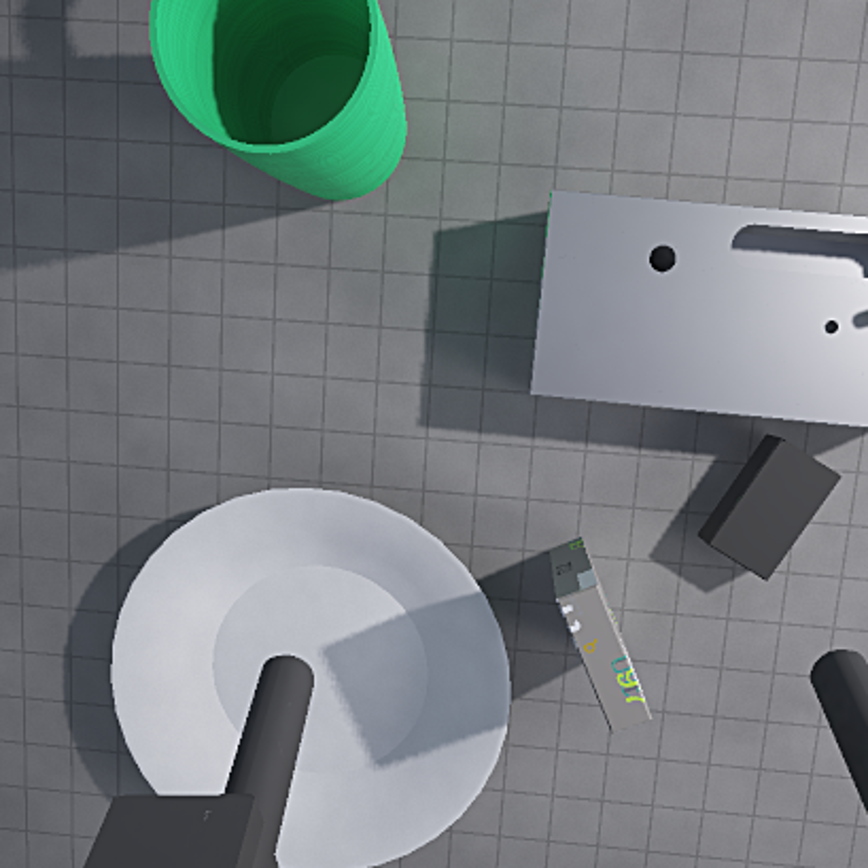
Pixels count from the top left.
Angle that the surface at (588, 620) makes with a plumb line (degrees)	90 degrees
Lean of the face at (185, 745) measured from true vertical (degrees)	60 degrees
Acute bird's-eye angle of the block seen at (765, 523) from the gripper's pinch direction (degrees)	57 degrees
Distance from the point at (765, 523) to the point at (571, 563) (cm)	8.8cm
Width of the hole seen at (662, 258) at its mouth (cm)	1.0cm
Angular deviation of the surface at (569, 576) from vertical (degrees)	0 degrees
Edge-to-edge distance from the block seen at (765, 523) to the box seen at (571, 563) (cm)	5.0cm
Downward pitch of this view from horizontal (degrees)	82 degrees
